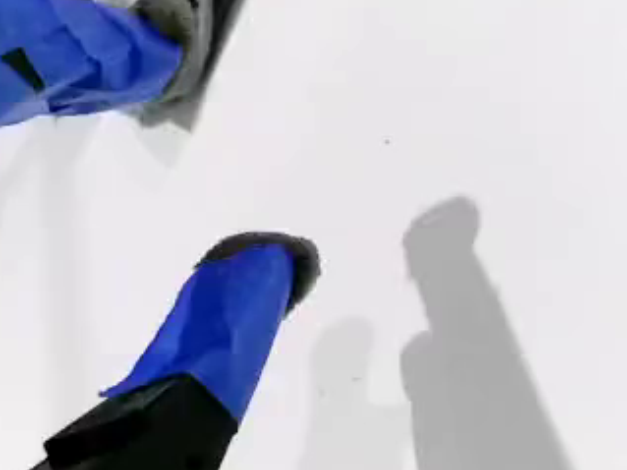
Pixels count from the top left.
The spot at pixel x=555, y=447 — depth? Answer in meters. about 0.119 m
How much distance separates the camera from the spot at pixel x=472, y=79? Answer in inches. about 5.7 in
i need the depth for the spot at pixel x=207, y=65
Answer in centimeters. about 23.0 cm
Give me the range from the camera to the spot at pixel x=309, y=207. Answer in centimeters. about 17.9 cm
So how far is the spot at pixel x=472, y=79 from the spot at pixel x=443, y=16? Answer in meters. about 0.017 m
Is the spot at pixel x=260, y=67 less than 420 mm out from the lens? yes
